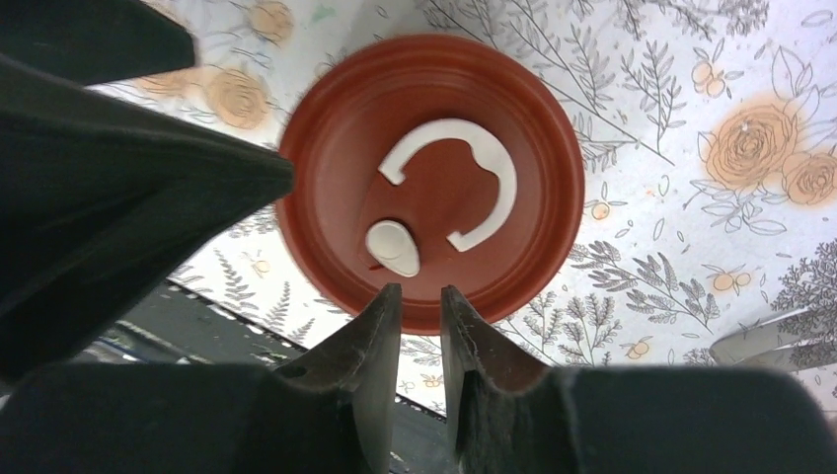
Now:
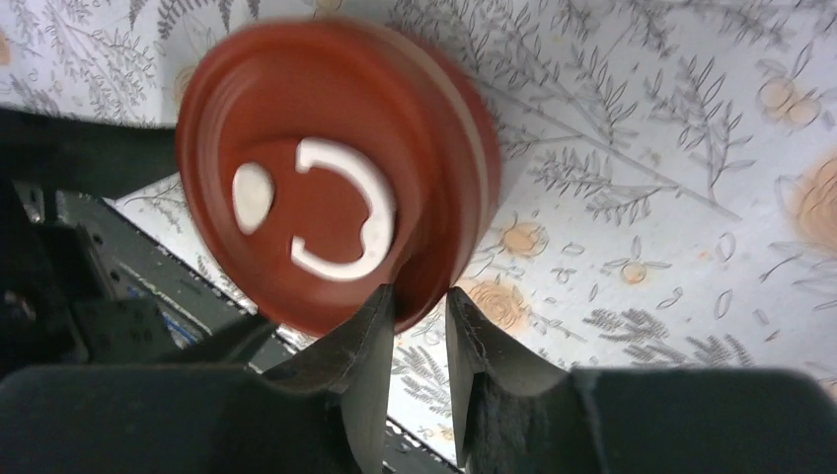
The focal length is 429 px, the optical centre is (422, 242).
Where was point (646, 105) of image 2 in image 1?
[620, 76]
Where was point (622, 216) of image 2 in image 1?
[596, 165]
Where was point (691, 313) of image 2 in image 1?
[637, 239]
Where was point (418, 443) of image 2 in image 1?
[399, 399]
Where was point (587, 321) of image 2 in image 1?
hidden
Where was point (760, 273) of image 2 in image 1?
[682, 203]
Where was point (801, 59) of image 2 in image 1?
[717, 50]
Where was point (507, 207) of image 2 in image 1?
hidden
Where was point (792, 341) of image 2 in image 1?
[696, 250]
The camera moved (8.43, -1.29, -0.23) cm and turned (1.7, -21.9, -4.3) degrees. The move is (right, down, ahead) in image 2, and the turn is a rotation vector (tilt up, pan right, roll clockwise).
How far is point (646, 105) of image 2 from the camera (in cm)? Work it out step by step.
Match in image 1: (620, 76)
Lens distortion: small
With the camera's turn undone = (620, 76) rotated by (-1.7, 21.9, 4.3) degrees = (889, 66)
Parallax in x = 889 - 646 = 243 px
Pixels from centre = 889 - 422 = 467 px
Depth = (focal length * move right - pixels from centre * move ahead) / parallax = (429 * 8.43 - 467 * (-0.23)) / 243 = (3616.47 - (-107.41)) / 243 = 3723.88 / 243 = 15.3 cm
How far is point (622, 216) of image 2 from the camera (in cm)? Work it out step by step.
Match in image 1: (596, 165)
Lens distortion: small
With the camera's turn undone = (596, 165) rotated by (-1.7, 21.9, 4.3) degrees = (841, 182)
Parallax in x = 841 - 622 = 219 px
Pixels from centre = 841 - 422 = 419 px
Depth = (focal length * move right - pixels from centre * move ahead) / parallax = (429 * 8.43 - 419 * (-0.23)) / 219 = (3616.47 - (-96.37)) / 219 = 3712.84 / 219 = 17.0 cm
